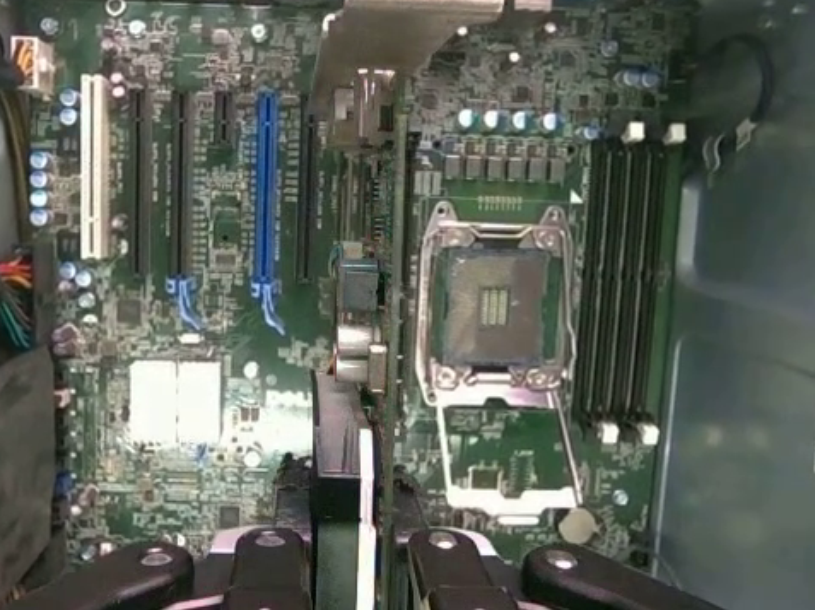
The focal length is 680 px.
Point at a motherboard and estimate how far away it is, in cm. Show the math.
Position in the image: (212, 221)
Opposite edges: (59, 284), (669, 271)
Size in the image = sqrt((669 - 59)^2 + (284 - 271)^2) = 610 px
Real size ≈ 30.3 cm
Distance = focal length * real size / size in the image = 680 * 30.3 / 610 = 33.8 cm
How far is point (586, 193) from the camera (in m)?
0.334
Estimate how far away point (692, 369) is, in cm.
32.2
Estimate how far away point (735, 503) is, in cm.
28.7
